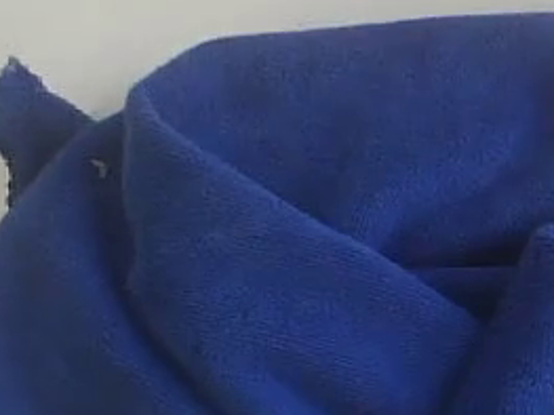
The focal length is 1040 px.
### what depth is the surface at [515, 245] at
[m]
0.263 meters.

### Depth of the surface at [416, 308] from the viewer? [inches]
9.5 inches.

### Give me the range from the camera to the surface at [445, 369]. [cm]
23.8 centimeters.

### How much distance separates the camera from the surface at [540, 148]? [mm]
267 millimeters.

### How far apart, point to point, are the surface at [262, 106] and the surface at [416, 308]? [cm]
7.3 centimeters.

